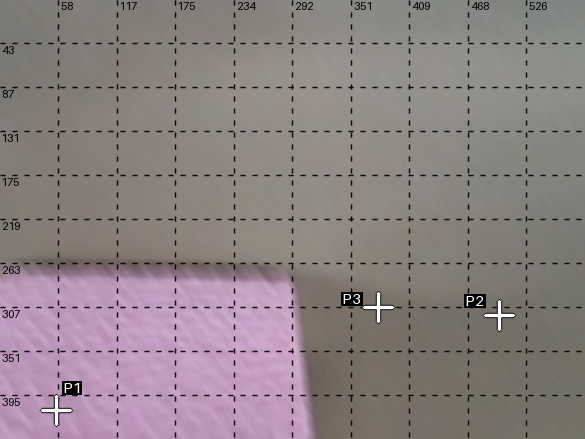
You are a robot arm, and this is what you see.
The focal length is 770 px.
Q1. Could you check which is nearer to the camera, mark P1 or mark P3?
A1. Mark P1.

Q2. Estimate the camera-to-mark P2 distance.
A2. ~0.176 m.

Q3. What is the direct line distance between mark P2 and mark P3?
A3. ~0.027 m.

